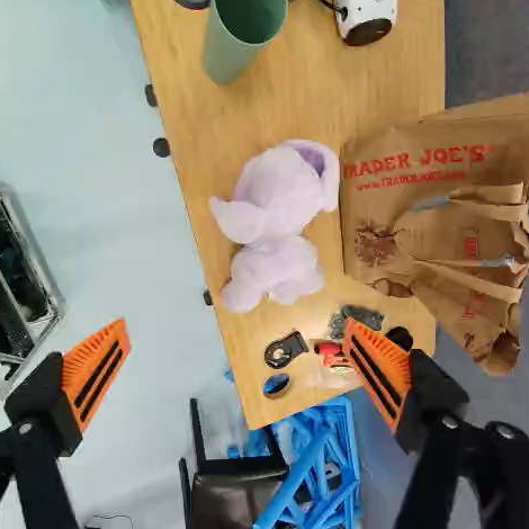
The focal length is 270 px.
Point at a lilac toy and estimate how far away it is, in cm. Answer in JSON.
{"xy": [279, 220], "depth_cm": 38.0}
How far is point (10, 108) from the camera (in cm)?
86.7
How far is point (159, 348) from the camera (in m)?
1.259
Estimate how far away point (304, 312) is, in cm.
62.7
